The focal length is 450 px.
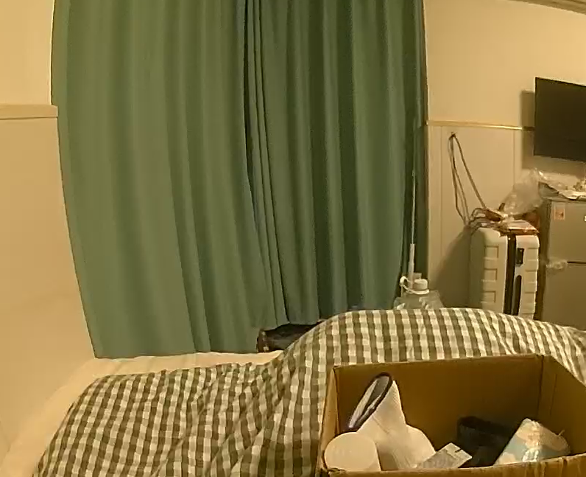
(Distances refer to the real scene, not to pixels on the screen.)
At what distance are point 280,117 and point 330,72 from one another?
355mm

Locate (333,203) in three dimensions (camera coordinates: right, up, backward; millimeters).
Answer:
(205, 188, -2401)

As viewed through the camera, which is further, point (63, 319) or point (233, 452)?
point (63, 319)

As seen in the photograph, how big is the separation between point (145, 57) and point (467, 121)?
1.607 m

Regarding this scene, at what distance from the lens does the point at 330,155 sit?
7.792ft

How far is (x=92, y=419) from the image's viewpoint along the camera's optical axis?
0.513 metres

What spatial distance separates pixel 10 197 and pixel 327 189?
1.837 metres

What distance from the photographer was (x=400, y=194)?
237.0 cm

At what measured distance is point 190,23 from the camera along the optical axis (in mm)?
1607

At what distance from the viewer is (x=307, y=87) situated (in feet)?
7.747

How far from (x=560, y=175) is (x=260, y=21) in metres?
1.781

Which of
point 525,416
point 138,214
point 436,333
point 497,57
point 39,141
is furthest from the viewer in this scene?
point 497,57

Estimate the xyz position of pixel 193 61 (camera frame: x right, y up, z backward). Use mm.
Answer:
(-397, 704, -1665)

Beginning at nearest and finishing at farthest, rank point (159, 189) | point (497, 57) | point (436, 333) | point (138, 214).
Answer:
point (436, 333) → point (138, 214) → point (159, 189) → point (497, 57)

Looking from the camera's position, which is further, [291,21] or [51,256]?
[291,21]

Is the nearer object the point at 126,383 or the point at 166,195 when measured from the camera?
the point at 126,383

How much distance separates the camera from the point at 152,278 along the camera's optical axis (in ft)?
4.283

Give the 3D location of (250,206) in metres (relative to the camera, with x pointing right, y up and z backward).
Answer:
(-0.219, 0.168, -2.361)

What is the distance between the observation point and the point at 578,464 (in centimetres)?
20.5

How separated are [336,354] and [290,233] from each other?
195.2 cm

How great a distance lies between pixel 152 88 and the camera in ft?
4.474

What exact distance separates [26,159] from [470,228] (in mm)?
2000

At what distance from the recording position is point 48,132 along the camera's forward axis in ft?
2.702
